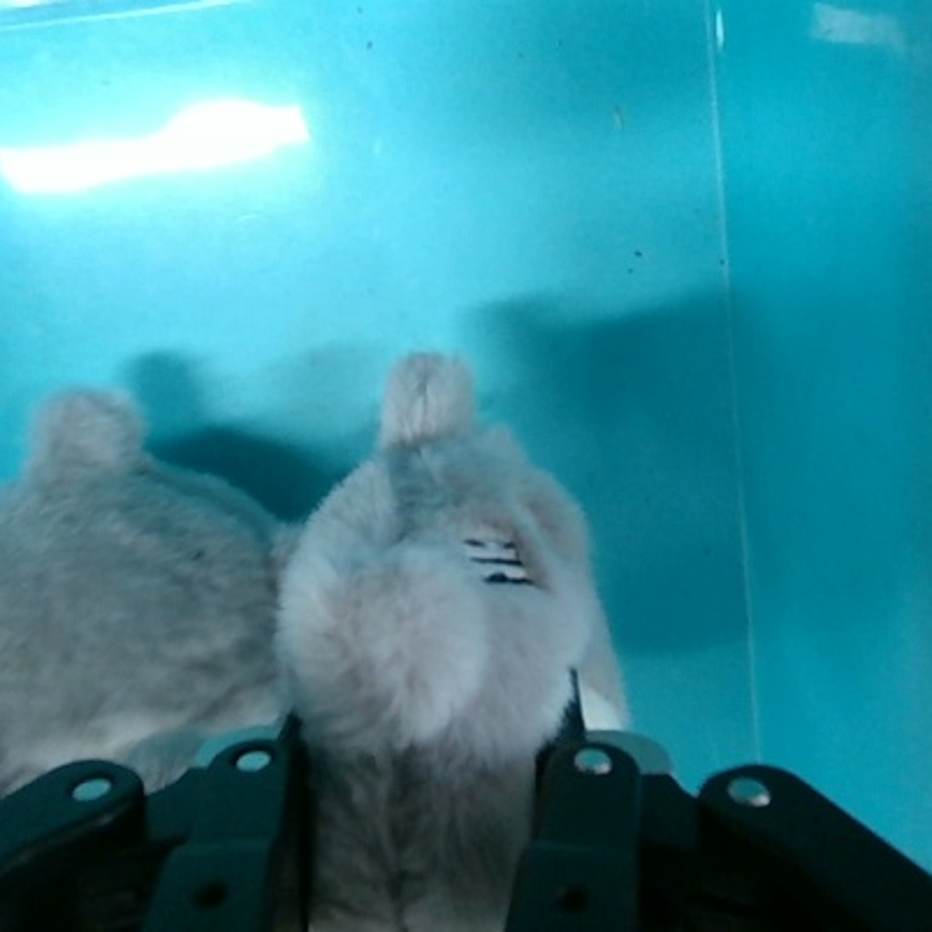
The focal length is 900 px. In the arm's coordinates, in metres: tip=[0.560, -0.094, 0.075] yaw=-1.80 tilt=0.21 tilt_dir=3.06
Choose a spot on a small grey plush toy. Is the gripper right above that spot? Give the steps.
Small grey plush toy: at (84, 617)
Spot straight below the gripper: (453, 529)
Error right in the picture ≈ -0.071 m
Error up in the picture ≈ 0.013 m (measured parallel to the ground, though from here the point appears below the landing spot)
Picture right, in the arm's axes = (cos(yaw), sin(yaw)) = (cos(-1.80), sin(-1.80)) = (-0.227, -0.974)
Picture up, in the arm's axes = (-sin(yaw), cos(yaw)) = (0.974, -0.227)
Move = error right × picture right + error up × picture up = -0.071 × (-0.227, -0.974) + 0.013 × (0.974, -0.227) = (0.029, 0.066) m
Goal = tip + move = (0.560, -0.094) + (0.029, 0.066) = (0.589, -0.028) m
Length of the move = √(0.029² + 0.066²) = 0.072 m
Lined up (within 0.02 m)? 0.072 ≥ 0.02, so no
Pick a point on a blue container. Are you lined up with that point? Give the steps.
Blue container: at (202, 114)
Spot straight below the gripper: (453, 529)
Error right in the picture ≈ -0.054 m
Error up in the picture ≈ 0.109 m
Picture right, in the arm's axes = (cos(yaw), sin(yaw)) = (cos(-1.80), sin(-1.80)) = (-0.227, -0.974)
Picture up, in the arm's axes = (-sin(yaw), cos(yaw)) = (0.974, -0.227)
Move = error right × picture right + error up × picture up = -0.054 × (-0.227, -0.974) + 0.109 × (0.974, -0.227) = (0.118, 0.028) m
Goal = tip + move = (0.560, -0.094) + (0.118, 0.028) = (0.678, -0.066) m
Length of the move = √(0.118² + 0.028²) = 0.121 m
Lined up (within 0.02 m)? 0.121 ≥ 0.02, so no
